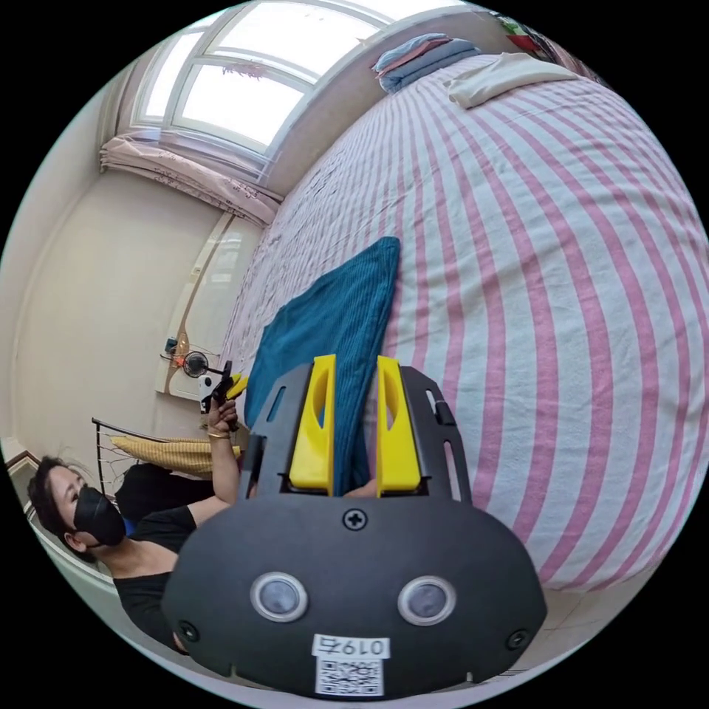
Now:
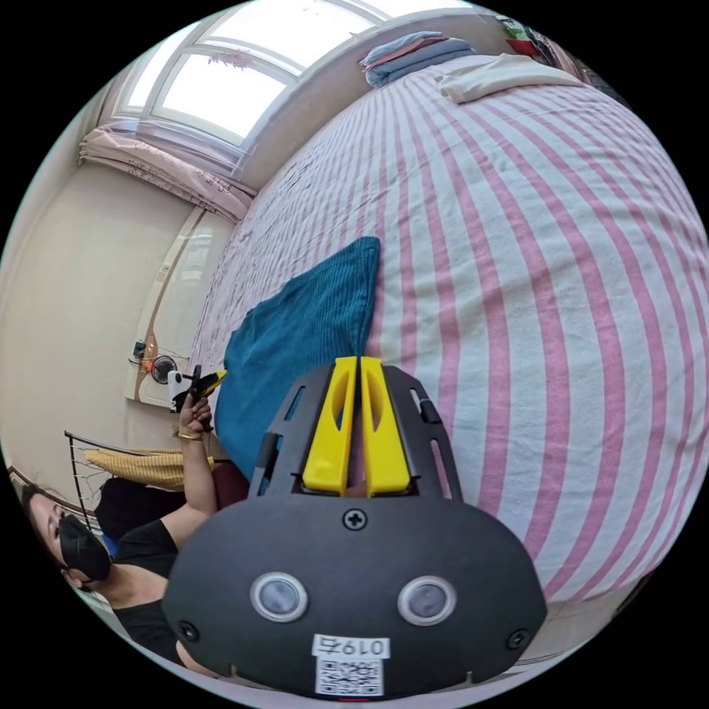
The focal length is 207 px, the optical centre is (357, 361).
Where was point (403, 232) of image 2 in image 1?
[418, 232]
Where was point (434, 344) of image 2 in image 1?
[443, 324]
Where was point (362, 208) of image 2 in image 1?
[383, 212]
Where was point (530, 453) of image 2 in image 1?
[524, 409]
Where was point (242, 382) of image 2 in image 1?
[274, 369]
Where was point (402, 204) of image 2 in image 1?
[418, 208]
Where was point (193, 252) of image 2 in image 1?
[223, 255]
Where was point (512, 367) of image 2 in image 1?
[507, 337]
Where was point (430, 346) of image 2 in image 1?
[440, 325]
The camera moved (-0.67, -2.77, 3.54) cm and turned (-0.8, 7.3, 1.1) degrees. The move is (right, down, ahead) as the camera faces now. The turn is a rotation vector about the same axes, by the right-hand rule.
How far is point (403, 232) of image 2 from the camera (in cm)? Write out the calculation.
Match in image 1: (418, 232)
Lens distortion: too large to triangulate
Depth ≈ 22.1 cm
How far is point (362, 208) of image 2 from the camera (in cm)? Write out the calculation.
Match in image 1: (383, 212)
Lens distortion: too large to triangulate
Depth ≈ 29.4 cm
